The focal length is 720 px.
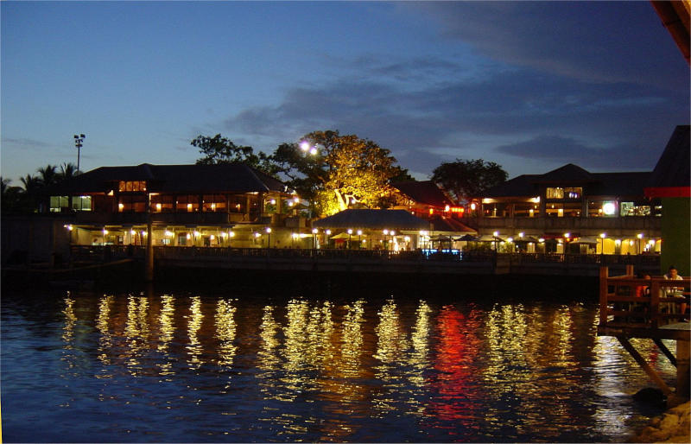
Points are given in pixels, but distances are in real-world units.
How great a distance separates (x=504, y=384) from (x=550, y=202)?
47278 millimetres

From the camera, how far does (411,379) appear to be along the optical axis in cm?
2122

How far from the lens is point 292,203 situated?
69688 mm

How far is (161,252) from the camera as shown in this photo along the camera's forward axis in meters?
57.7

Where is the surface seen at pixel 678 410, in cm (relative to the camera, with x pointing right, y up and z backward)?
(686, -389, -1479)

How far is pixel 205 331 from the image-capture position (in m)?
31.0

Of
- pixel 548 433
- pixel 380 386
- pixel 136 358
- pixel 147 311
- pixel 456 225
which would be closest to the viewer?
pixel 548 433

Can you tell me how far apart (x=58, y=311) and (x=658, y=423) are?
106ft

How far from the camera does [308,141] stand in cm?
6769

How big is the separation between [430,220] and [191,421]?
43521 millimetres

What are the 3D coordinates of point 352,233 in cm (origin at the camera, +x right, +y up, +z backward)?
(58, -92, -5691)

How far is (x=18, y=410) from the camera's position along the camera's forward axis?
58.6 feet

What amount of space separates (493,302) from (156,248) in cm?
2786

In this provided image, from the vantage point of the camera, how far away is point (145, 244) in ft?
226

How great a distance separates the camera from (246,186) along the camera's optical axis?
67000mm

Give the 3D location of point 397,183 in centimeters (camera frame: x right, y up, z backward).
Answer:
(580, 426, -7962)

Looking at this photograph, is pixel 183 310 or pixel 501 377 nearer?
pixel 501 377

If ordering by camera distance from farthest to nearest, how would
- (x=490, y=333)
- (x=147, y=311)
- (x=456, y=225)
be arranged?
(x=456, y=225) → (x=147, y=311) → (x=490, y=333)

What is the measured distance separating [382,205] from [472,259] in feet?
63.1

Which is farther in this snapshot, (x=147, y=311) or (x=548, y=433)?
(x=147, y=311)

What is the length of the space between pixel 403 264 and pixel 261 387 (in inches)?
1250

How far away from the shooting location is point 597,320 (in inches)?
1417

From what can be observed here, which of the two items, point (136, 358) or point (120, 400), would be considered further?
point (136, 358)
